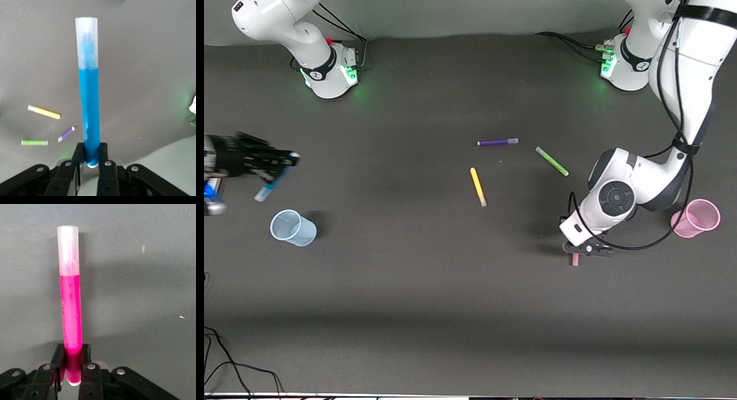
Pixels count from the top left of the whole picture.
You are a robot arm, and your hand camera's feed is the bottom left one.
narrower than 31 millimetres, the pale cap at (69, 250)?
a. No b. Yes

b

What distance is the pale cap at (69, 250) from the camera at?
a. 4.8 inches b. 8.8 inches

a

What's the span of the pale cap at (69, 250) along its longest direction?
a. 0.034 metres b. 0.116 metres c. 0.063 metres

a

